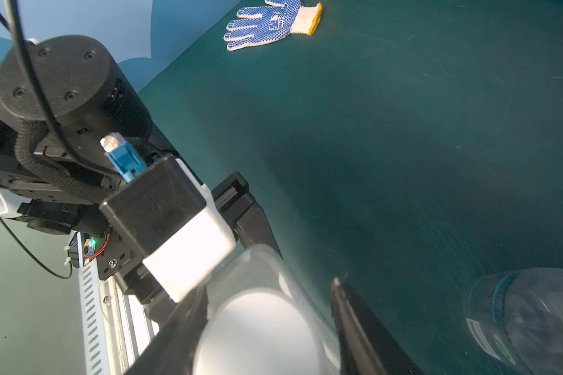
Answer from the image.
### Estimate the straight-line distance from the gripper tips to the round bottle seen at 547,321. Reply in plain English.
From the end effector fingertips to the round bottle seen at 547,321 it is 164 mm.

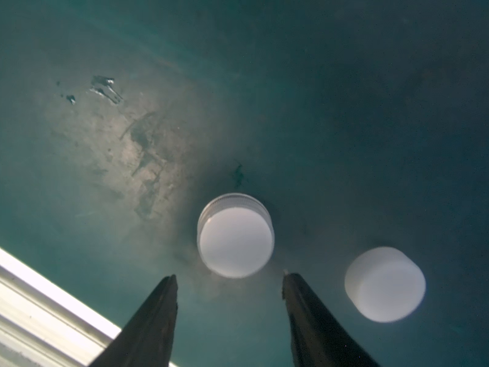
### Estimate the straight-line distance from the gripper tips to the ribbed round white plastic cap seen at 235,237. Reply in plain English.
From the end effector fingertips to the ribbed round white plastic cap seen at 235,237 it is 22 mm.

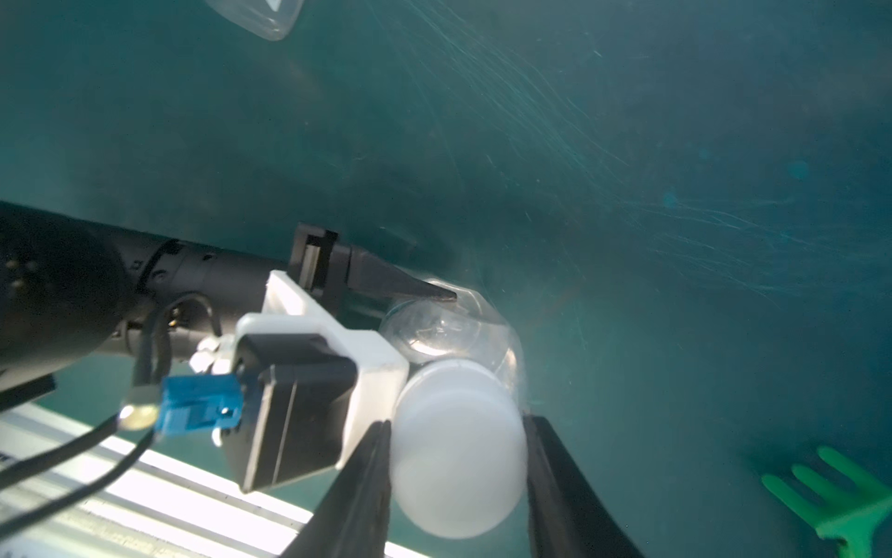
### Estimate the straight-line distance from the gripper tips to the white cap seen at 456,449. Reply in plain English.
From the end effector fingertips to the white cap seen at 456,449 it is 11 mm.

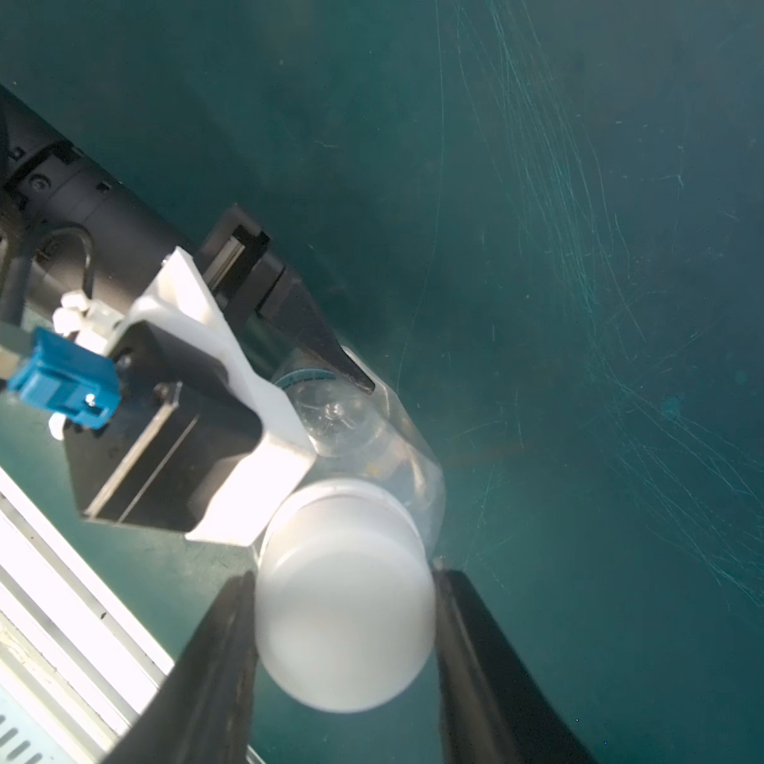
### Estimate the straight-line distance from the gripper tips to the white cap seen at 343,614. Reply in plain English.
From the end effector fingertips to the white cap seen at 343,614 it is 11 mm.

